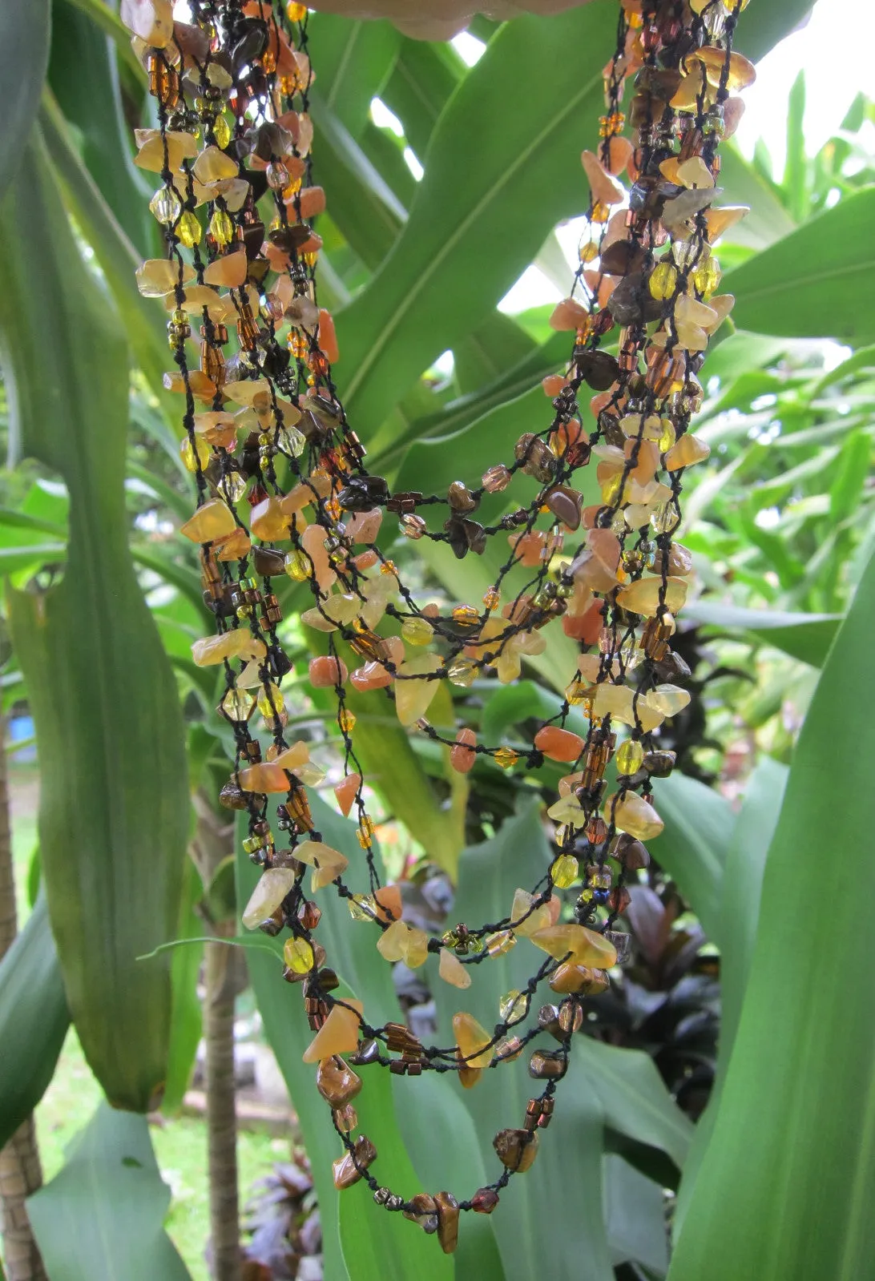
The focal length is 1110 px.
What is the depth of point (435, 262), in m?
0.253
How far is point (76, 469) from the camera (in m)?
0.249
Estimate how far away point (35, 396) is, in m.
0.243
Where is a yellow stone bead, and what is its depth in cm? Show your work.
Position in the image: (577, 945)
Opposite edges: (533, 934), (615, 956)
Apparent span = sqrt((615 - 533)^2 + (956 - 934)^2) = 85 px
True span ≈ 1.4 cm
Depth = focal length * true span / apparent span = 1110 * 1.4 / 85 = 18.3 cm
